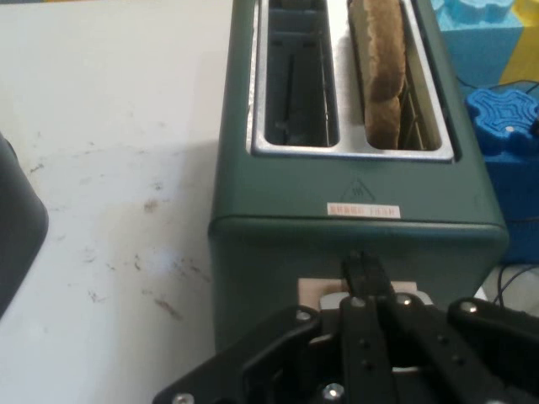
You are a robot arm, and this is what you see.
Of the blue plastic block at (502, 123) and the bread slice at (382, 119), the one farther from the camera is the blue plastic block.
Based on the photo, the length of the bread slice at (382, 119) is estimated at 0.022 meters.
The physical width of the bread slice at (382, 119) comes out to 0.015 meters.
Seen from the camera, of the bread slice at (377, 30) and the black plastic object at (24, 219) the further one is the black plastic object.
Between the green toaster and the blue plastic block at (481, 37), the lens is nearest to the green toaster.
